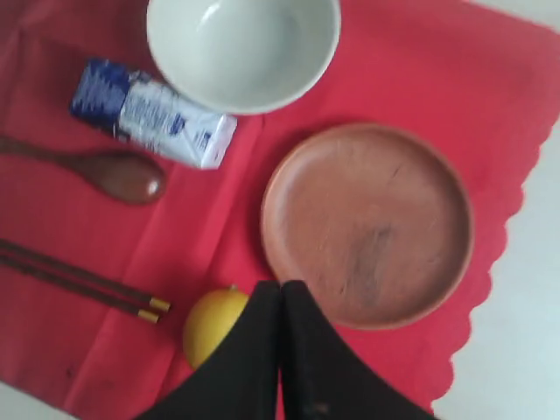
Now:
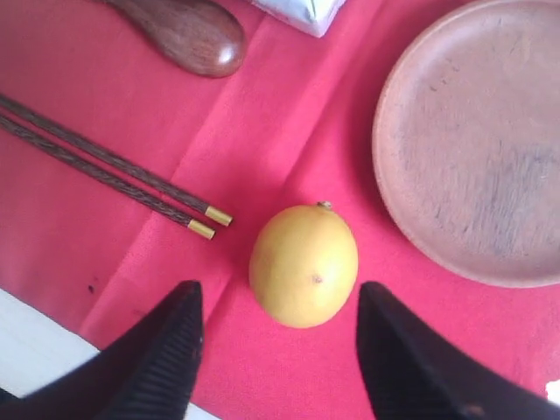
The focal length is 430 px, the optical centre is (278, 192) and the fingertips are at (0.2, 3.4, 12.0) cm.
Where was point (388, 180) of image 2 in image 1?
[278, 263]
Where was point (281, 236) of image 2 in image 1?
[197, 317]
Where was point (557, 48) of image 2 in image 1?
[380, 157]
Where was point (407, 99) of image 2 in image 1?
[282, 203]
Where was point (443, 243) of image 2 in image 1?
[326, 304]
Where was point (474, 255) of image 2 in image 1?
[352, 309]
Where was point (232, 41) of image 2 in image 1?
[154, 179]
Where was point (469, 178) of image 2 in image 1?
[337, 253]
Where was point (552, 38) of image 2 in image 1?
[374, 152]
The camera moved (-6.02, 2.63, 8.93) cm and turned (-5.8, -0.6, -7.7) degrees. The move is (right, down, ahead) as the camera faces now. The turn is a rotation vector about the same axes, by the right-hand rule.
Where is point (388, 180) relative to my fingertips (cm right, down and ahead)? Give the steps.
Match in image 1: (278, 263)
Lens distortion: small
With the camera's turn undone = (278, 263) rotated by (5.8, 0.6, 7.7) degrees = (276, 219)
Disparity in x = 276 - 388 = -112 px
Pixels from centre = 276 - 278 = -2 px
Depth = (focal length * move right - pixels from centre * move ahead) / disparity = (430 * (-6.02) - (-2) * 8.93) / (-112) = (-2588.6 - (-17.86)) / (-112) = -2570.74 / (-112) = 23.0 cm
Right of the camera = (x - centre x) * depth / focal length = (388 - 278) * 23.0 / 430 = 5.9 cm
Down from the camera = (y - centre y) * depth / focal length = (180 - 192) * 23.0 / 430 = -0.6 cm
From the fingertips = (right, down, depth) - fingertips = (5.9, -0.6, 23.0) - (0.2, 3.4, 12.0) = (5.7, -4.0, 11.0) cm
Between the fingers? no
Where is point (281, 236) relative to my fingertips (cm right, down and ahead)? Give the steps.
Match in image 1: (197, 317)
Lens distortion: small
With the camera's turn undone = (197, 317) rotated by (5.8, 0.6, 7.7) degrees = (191, 260)
Disparity in x = 191 - 281 = -90 px
Pixels from centre = 191 - 278 = -87 px
Depth = (focal length * move right - pixels from centre * move ahead) / disparity = (430 * (-6.02) - (-87) * 8.93) / (-90) = (-2588.6 - (-776.91)) / (-90) = -1811.69 / (-90) = 20.1 cm
Right of the camera = (x - centre x) * depth / focal length = (281 - 278) * 20.1 / 430 = 0.1 cm
Down from the camera = (y - centre y) * depth / focal length = (236 - 192) * 20.1 / 430 = 2.1 cm
From the fingertips = (right, down, depth) - fingertips = (0.1, 2.1, 20.1) - (0.2, 3.4, 12.0) = (-0.1, -1.3, 8.1) cm
Between the fingers? no
